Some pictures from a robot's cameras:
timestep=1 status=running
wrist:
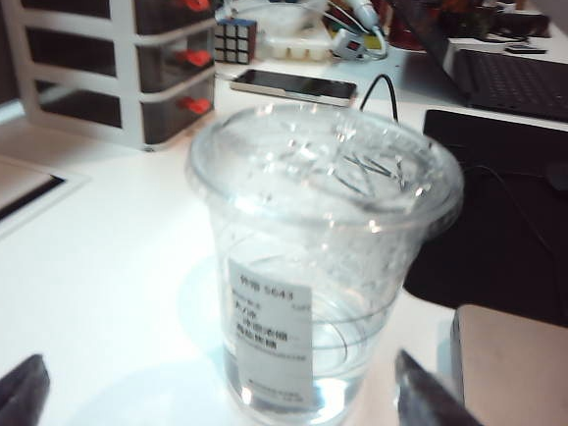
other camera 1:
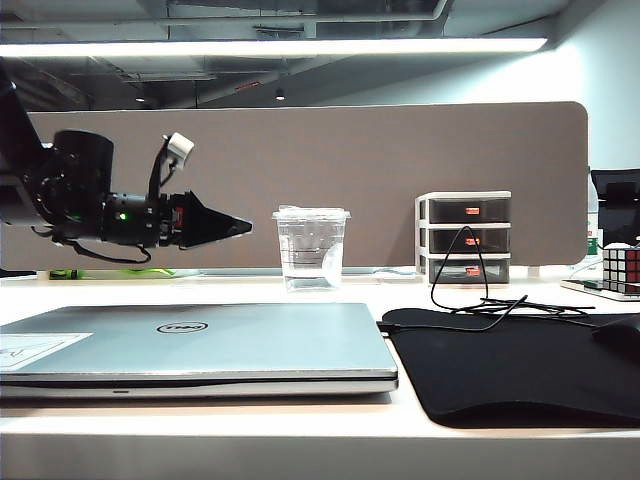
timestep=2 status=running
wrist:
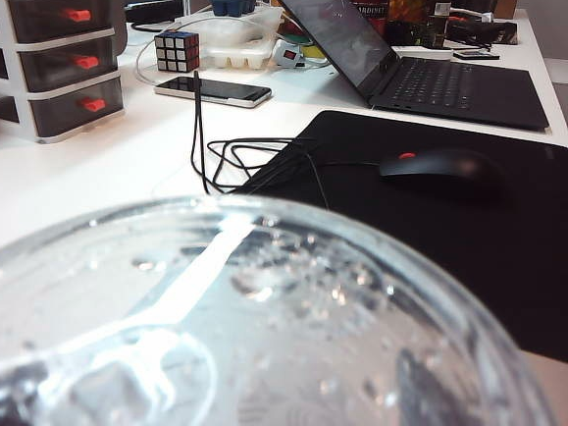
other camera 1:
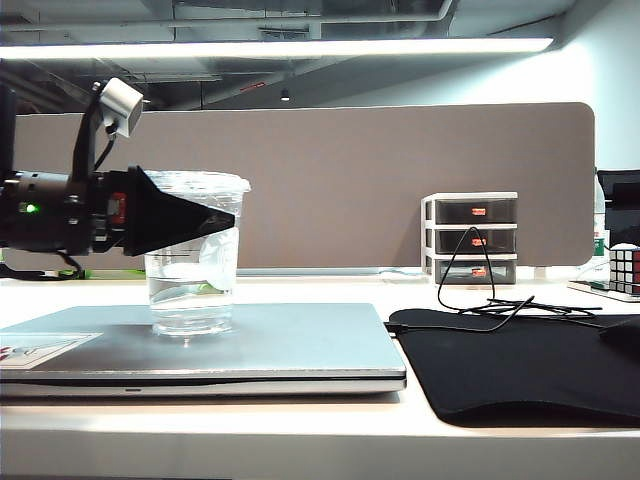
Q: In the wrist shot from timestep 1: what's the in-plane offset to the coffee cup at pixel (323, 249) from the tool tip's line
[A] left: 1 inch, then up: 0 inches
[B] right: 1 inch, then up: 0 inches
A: [B] right: 1 inch, then up: 0 inches
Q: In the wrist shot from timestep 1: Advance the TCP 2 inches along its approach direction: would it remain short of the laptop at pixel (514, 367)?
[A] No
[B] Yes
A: [B] Yes
